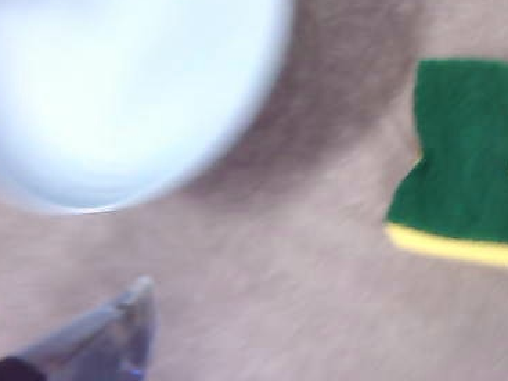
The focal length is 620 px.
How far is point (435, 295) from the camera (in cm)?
33.1
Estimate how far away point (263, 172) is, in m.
0.382
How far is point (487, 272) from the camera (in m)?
0.328
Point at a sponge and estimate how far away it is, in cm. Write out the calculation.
Position in the image: (456, 208)
Edges: (449, 256), (480, 59)
Size in pixels = √((480 - 449)² + (256 - 59)²) = 199 px
Physical size ≈ 10.5 cm
Depth = focal length × physical size / size in pixels = 620 × 10.5 / 199 = 32.7 cm
